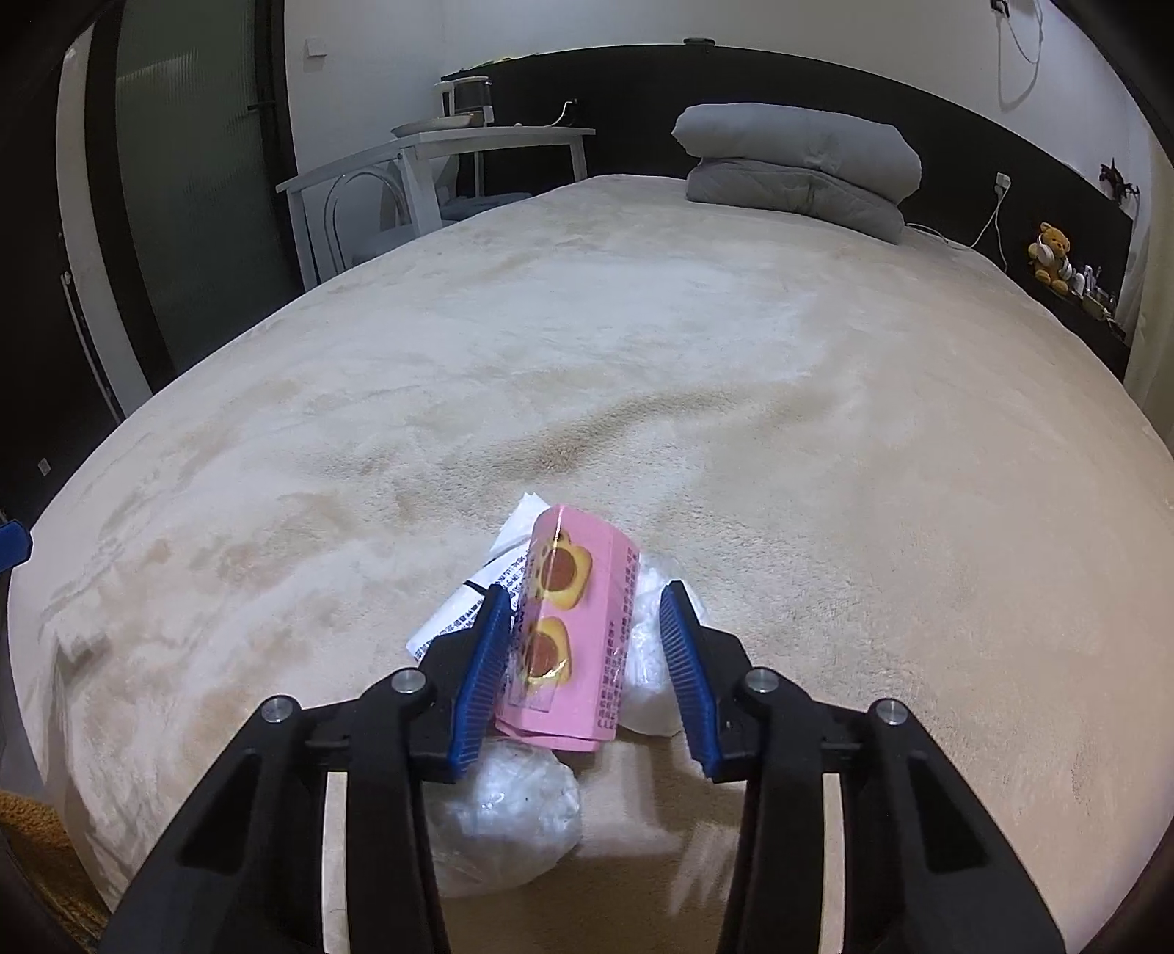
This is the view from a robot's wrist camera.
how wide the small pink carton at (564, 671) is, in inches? ~1 inch
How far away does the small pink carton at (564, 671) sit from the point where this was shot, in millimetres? ~102 millimetres
